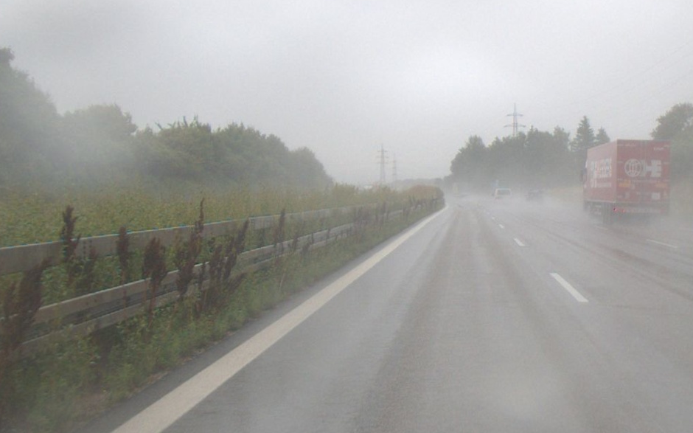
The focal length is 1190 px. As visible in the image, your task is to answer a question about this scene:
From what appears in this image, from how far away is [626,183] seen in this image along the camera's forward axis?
55.2m

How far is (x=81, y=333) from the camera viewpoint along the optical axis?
8.76 m

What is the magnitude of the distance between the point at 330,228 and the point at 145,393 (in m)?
18.2

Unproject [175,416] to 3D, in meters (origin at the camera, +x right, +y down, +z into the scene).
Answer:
(-1.16, 1.31, 8.43)

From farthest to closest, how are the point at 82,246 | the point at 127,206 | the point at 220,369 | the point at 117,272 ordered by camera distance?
the point at 127,206
the point at 117,272
the point at 220,369
the point at 82,246

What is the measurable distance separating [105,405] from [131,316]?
1579 mm

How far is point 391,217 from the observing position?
44039 millimetres

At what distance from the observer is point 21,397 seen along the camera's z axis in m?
8.30

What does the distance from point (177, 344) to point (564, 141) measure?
46.2 meters

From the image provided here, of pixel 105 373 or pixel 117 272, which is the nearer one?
pixel 105 373

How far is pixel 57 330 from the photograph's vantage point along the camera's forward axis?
8634 mm

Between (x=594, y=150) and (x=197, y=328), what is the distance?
149 feet

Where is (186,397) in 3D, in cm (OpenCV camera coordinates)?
(-117, 128, 912)

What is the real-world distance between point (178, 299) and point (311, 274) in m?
8.78

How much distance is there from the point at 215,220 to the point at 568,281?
671 centimetres

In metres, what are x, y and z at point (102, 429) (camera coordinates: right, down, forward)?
(-1.55, 1.30, 7.94)

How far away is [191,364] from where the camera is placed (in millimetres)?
10779

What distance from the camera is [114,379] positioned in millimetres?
9562

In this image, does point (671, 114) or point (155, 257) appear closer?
point (155, 257)

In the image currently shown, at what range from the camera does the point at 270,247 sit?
19515 millimetres

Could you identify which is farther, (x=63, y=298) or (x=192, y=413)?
(x=63, y=298)

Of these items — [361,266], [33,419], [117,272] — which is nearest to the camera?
[33,419]

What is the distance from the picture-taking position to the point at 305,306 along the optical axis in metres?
16.4
